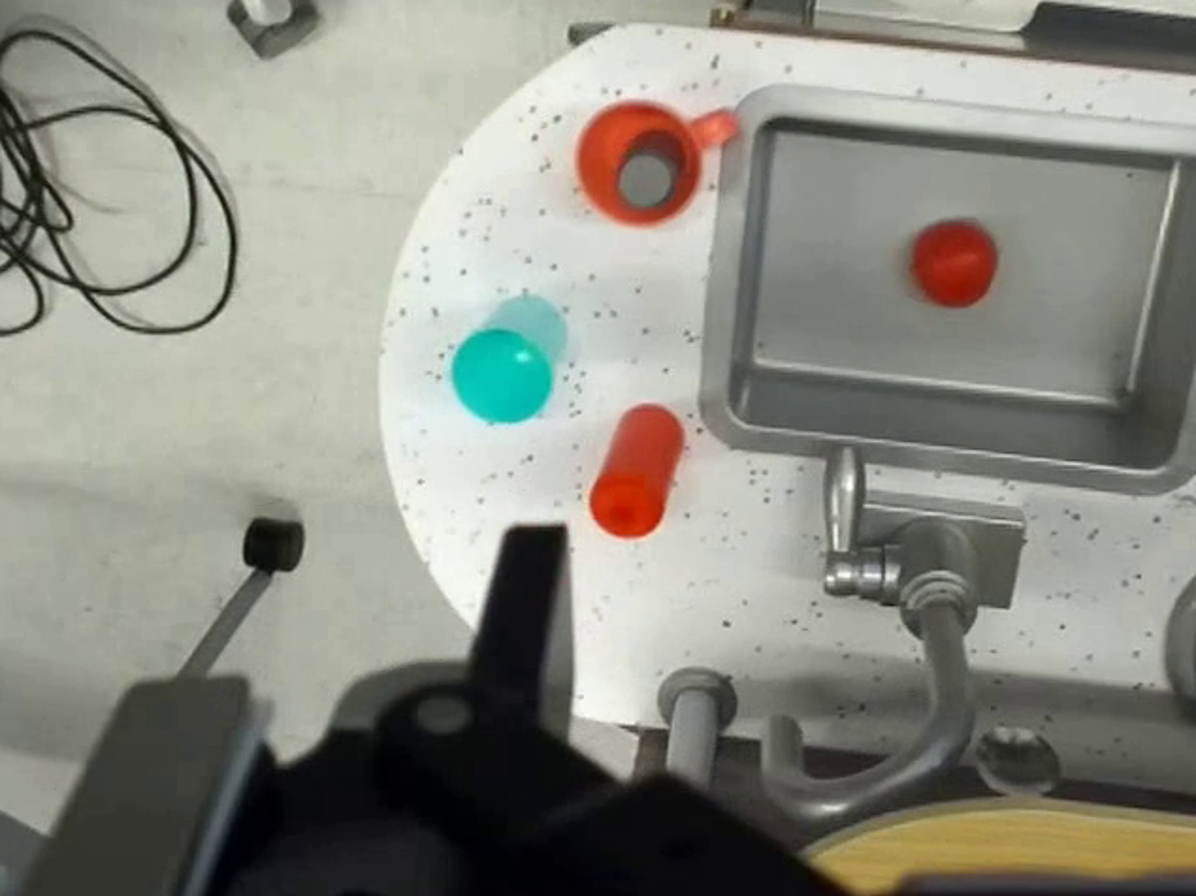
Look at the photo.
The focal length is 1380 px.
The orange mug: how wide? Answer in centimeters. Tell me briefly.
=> About 6 centimetres across.
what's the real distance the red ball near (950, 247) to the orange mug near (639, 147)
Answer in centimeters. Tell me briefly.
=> My estimate is 19 centimetres.
